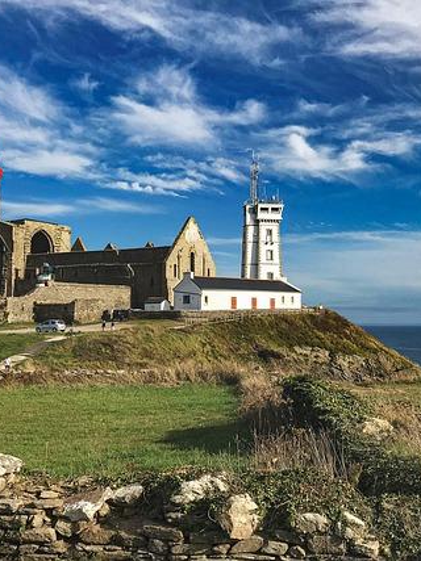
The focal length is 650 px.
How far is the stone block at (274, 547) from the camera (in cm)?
682.0
